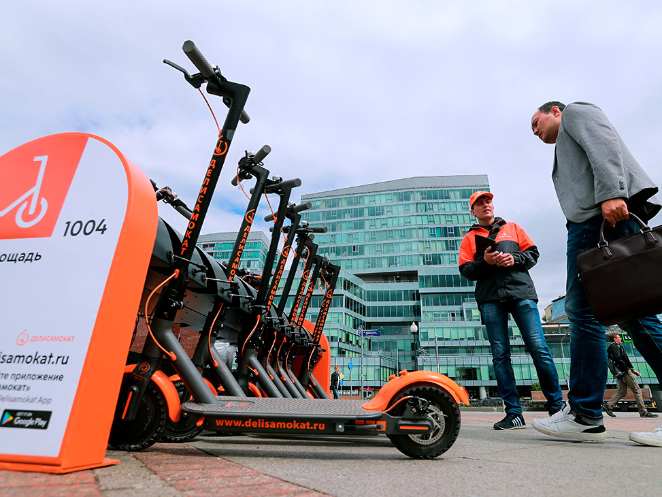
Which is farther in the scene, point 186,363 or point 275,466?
point 186,363

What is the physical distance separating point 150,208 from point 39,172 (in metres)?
0.63

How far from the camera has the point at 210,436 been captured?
133 inches

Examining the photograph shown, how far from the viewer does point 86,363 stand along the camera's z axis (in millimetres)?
1586

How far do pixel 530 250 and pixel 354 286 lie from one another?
4565cm

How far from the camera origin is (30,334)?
5.49 feet

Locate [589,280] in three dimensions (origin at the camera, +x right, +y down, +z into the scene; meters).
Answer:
(1.54, 0.19, 2.21)

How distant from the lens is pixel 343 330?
4297 cm

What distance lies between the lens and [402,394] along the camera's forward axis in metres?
2.05

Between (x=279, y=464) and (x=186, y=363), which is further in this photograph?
(x=186, y=363)

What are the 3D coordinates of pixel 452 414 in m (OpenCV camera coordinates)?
(0.63, 0.87, 1.96)

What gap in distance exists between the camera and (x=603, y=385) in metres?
2.40

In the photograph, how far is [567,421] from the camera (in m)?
2.53

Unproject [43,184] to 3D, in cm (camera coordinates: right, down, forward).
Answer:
(-147, -33, 199)

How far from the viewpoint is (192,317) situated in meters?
4.01

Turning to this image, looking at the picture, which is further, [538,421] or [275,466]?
[538,421]

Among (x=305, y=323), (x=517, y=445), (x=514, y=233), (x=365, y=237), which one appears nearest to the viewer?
(x=517, y=445)

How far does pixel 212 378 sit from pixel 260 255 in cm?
5661

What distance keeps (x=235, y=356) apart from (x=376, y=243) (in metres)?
54.3

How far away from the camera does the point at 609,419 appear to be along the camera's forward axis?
19.0 feet

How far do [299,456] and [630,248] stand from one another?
2.22 meters

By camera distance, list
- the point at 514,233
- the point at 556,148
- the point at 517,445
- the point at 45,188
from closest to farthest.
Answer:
the point at 45,188, the point at 517,445, the point at 556,148, the point at 514,233

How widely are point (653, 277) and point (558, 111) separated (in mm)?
1664
